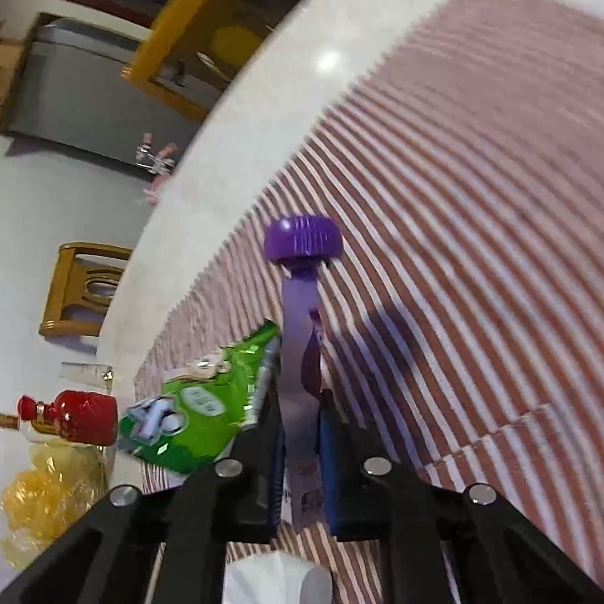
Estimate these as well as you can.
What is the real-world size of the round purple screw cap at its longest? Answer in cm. 2.9 cm
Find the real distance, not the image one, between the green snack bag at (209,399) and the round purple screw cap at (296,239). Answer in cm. 11.7 cm
